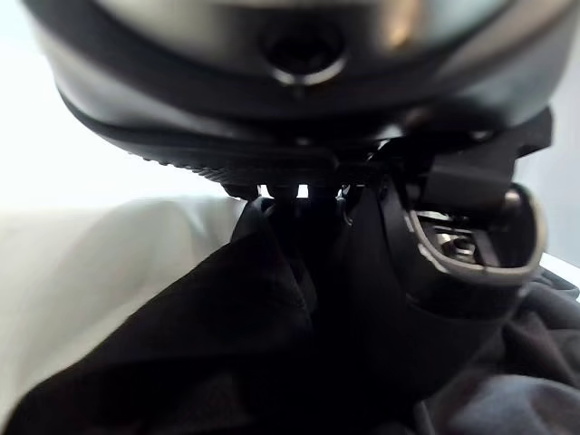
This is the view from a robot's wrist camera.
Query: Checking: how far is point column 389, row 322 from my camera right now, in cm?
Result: 6.5 cm
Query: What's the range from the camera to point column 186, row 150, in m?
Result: 0.065 m
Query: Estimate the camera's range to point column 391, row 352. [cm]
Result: 6.9 cm
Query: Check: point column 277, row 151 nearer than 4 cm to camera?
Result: no
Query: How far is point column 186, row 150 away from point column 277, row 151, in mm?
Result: 22 mm
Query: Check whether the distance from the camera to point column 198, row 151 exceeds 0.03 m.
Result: yes
